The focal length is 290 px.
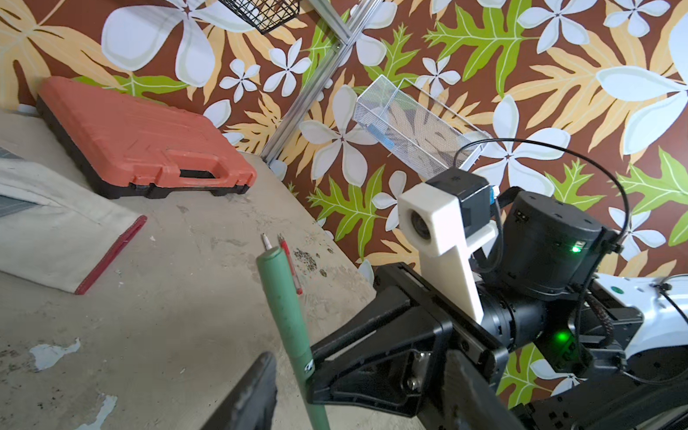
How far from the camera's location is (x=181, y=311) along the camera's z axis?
35.1 centimetres

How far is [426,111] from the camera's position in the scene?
2.298 feet

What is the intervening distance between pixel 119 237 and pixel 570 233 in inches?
17.50

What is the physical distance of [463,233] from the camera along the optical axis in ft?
0.54

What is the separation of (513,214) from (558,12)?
0.62 m

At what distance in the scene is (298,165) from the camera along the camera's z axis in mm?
878

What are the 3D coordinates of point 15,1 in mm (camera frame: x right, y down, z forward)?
(-384, -236, 360)

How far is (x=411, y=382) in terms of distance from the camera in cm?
18.3

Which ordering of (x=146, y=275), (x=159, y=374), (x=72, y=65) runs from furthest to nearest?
(x=72, y=65) → (x=146, y=275) → (x=159, y=374)

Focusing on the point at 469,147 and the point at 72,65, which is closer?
the point at 72,65

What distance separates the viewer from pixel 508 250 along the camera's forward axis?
22.1 centimetres

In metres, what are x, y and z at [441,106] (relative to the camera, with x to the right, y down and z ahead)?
(0.237, -0.244, 0.687)

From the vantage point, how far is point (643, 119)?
0.52 meters

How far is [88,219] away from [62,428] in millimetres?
196

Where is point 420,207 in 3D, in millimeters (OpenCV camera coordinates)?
(42, -4, 156)

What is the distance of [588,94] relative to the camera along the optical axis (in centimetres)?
55.9

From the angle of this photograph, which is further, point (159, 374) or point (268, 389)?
point (159, 374)

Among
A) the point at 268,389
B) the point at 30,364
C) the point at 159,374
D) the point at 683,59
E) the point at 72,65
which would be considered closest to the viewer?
the point at 268,389

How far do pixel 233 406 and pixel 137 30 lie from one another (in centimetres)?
57.4

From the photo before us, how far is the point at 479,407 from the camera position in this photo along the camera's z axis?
7.1 cm

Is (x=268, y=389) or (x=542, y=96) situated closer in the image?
(x=268, y=389)

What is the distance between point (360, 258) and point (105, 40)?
25.18 inches

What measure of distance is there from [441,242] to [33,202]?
40.1cm
